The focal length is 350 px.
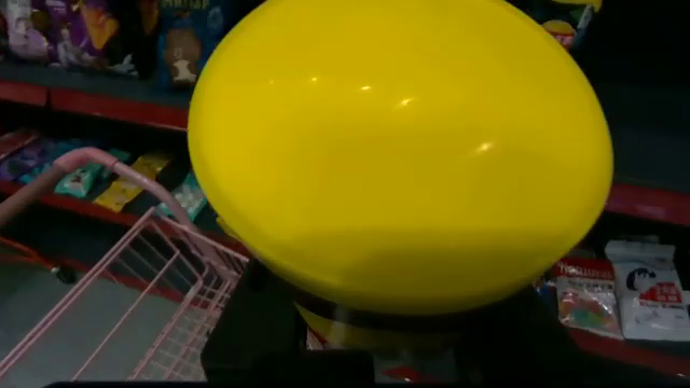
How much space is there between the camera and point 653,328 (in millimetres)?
745

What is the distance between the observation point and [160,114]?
0.678 meters

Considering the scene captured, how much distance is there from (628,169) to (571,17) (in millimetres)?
217

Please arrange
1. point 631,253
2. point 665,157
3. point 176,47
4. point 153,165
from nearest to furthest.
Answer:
point 665,157 < point 176,47 < point 631,253 < point 153,165

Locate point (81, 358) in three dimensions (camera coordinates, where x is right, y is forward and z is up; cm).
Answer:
(-96.6, 128.3, -57.1)

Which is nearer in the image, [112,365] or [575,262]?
[575,262]

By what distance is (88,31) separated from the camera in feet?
2.332

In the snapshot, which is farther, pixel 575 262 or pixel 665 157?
pixel 575 262

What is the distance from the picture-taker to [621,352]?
0.749 meters

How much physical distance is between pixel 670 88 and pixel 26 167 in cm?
172.5

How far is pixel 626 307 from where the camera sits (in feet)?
2.499

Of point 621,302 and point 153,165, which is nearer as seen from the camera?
point 621,302

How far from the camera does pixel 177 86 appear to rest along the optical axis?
2.237 ft

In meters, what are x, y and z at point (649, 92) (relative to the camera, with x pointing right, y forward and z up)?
(0.530, 0.615, 0.192)

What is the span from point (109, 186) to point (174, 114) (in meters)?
0.582

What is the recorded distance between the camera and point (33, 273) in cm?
150.7

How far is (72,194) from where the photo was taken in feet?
3.491

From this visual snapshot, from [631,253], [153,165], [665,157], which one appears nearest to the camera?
[665,157]

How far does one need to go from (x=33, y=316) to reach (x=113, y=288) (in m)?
0.316

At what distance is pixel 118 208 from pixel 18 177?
1.488ft

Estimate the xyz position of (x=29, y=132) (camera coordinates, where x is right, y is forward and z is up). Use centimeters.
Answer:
(-114.4, 126.7, 25.4)

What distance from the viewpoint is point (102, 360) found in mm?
1263

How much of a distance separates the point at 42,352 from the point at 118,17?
1.291 m
